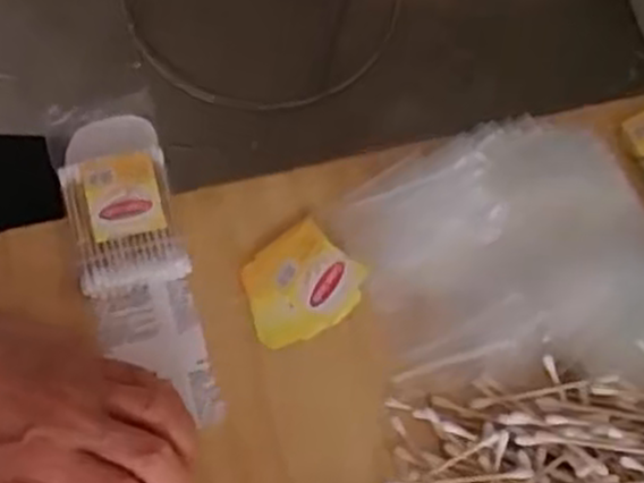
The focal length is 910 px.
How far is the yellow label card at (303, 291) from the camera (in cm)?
48.7
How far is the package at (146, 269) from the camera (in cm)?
48.1
